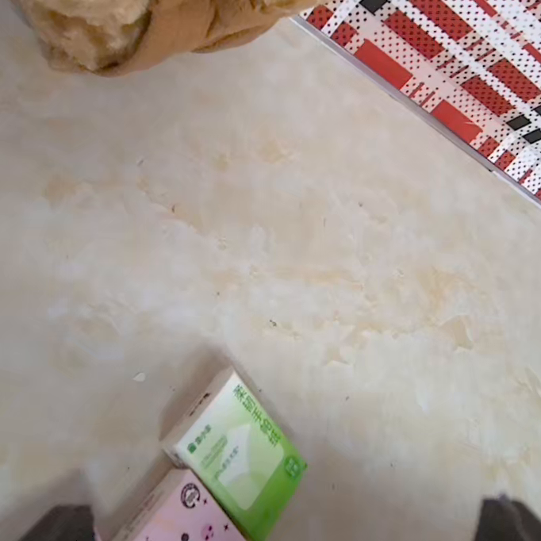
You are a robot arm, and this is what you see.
- How long is the green pack seen at column 225, row 439, as best you can tell, in cm? Digits only.
= 7.6
- Does the green pack seen at column 225, row 439 fit in 9.8 cm of space side to side? (yes/no)
= Yes
